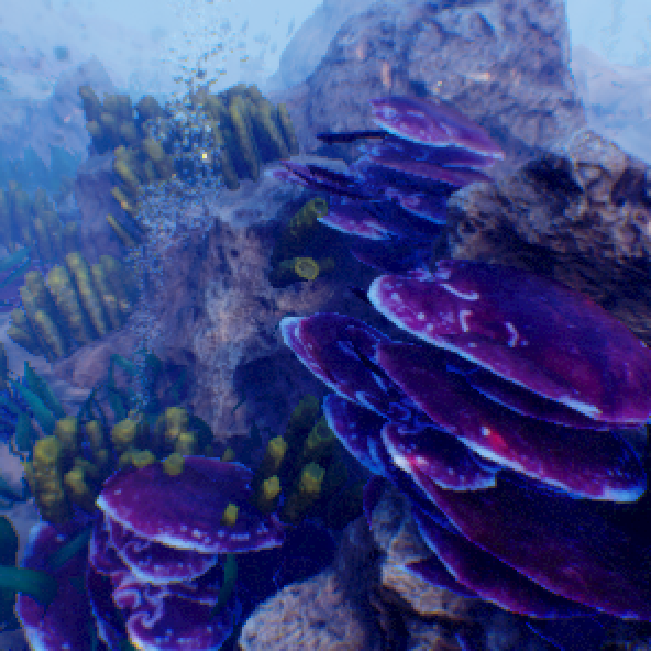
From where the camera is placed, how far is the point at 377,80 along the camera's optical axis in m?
6.20

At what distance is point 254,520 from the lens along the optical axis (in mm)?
3495

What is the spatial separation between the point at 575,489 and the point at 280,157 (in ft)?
12.6

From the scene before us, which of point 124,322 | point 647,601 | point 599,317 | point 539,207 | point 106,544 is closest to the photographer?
point 647,601

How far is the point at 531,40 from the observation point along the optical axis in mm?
6112

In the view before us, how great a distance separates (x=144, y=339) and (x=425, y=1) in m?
3.97

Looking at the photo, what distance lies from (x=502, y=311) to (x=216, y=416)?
251 centimetres

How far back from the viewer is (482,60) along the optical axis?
5.75 m

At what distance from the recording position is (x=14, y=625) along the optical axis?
386 cm

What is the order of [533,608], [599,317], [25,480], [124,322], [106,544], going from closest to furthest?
[533,608] < [599,317] < [106,544] < [25,480] < [124,322]

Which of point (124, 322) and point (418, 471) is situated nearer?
point (418, 471)

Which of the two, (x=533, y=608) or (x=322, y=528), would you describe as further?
(x=322, y=528)

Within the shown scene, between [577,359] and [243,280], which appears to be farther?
[243,280]

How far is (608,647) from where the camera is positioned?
2.12 m

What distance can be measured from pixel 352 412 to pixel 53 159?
35.5 ft

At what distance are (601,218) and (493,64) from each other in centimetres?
345

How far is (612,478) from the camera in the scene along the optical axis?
7.45ft

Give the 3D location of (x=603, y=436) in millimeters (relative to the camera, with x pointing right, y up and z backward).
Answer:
(971, -388, -2509)

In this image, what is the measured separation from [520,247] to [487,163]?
1.03m

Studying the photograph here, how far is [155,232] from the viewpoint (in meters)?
5.62

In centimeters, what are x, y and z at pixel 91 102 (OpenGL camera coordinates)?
(-237, 225, -700)

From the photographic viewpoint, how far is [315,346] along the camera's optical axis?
3.15 meters

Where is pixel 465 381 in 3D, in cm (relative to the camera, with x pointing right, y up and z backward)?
(50, -20, -258)
